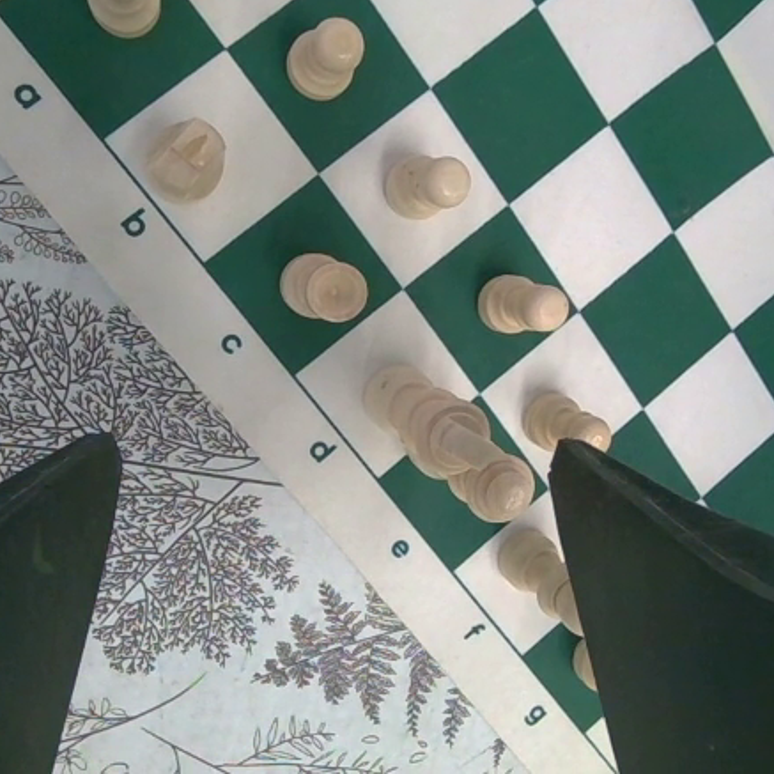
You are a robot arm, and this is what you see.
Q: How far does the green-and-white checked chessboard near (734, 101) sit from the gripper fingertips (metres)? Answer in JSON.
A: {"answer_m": 0.160}
